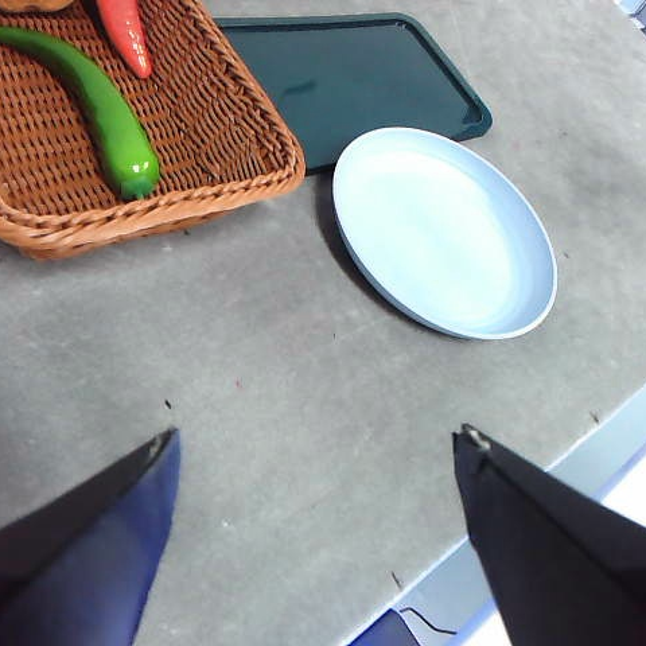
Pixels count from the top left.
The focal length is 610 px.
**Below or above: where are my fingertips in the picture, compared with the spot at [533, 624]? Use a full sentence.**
In the picture, the fingertips are above the spot at [533, 624].

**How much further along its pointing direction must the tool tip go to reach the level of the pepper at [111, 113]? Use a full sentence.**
In the pointing direction, the distance still to close between the jaws and the pepper at [111, 113] is 28.4 centimetres.

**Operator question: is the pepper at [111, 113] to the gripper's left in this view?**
Yes.

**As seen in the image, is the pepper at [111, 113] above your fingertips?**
Yes.

